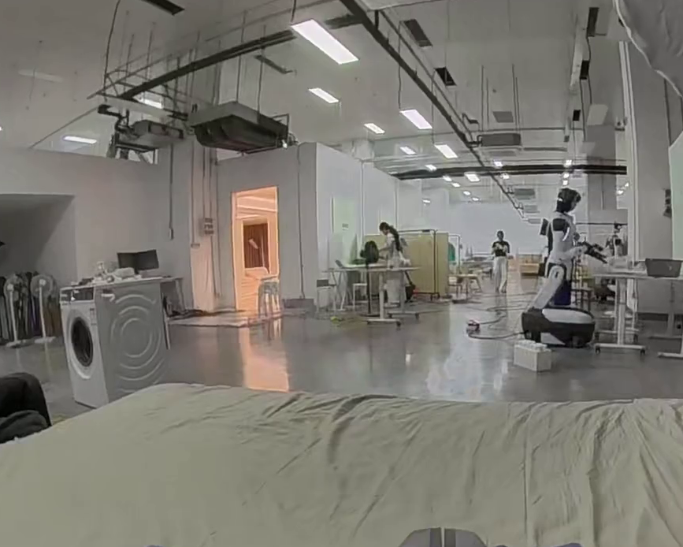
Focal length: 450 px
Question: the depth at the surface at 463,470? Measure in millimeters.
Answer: Around 755 millimeters.

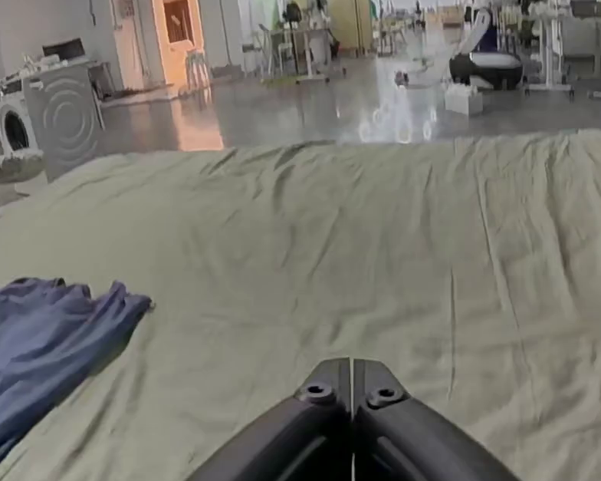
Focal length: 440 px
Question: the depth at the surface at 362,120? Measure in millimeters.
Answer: Around 3423 millimeters.

